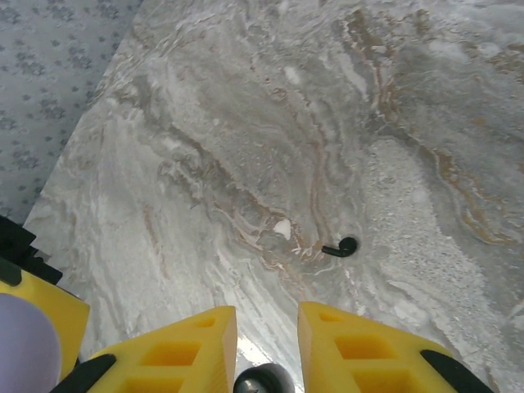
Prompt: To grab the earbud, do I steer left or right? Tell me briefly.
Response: Right.

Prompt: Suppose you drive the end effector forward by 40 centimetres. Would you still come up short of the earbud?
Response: no

